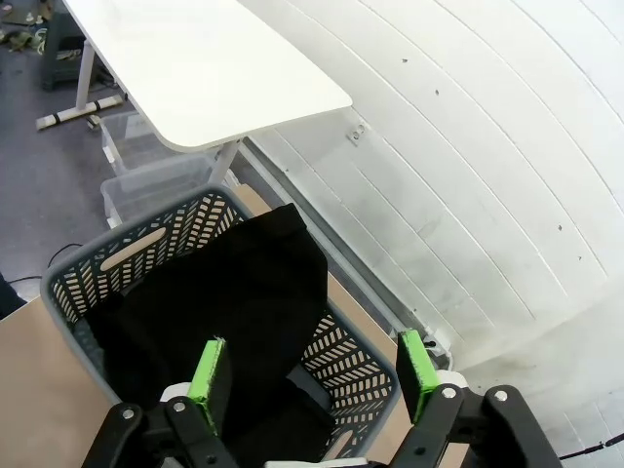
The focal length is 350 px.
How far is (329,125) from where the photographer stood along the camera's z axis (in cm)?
158.5

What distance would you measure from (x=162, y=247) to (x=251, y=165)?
1.56m

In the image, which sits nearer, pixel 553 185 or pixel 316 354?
pixel 316 354

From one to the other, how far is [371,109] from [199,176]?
83.8 centimetres

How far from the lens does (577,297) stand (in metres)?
1.18

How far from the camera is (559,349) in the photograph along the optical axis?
1313mm

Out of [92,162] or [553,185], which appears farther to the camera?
[92,162]

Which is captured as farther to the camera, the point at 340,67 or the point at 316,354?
the point at 340,67

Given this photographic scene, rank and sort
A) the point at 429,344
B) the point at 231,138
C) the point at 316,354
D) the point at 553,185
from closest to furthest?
the point at 316,354 < the point at 231,138 < the point at 553,185 < the point at 429,344

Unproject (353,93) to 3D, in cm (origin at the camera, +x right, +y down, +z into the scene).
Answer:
(18.3, -61.7, 143.8)

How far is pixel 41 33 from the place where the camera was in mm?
1554

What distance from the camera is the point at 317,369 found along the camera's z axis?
421 millimetres

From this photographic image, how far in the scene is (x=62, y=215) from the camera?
3.958 feet

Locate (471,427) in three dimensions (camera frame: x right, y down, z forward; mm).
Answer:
(49, 58, 88)

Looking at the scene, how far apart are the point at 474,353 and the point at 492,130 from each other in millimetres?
1121

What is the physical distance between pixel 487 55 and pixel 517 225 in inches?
26.44

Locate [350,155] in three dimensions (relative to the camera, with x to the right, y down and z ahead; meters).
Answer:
(0.181, -0.369, 1.592)

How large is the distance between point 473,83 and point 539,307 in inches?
39.03

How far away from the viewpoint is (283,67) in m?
0.86

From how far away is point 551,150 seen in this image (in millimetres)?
1048

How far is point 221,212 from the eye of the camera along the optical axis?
0.39 meters

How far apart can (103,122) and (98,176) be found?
250mm

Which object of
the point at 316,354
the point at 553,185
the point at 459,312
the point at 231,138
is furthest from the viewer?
the point at 459,312
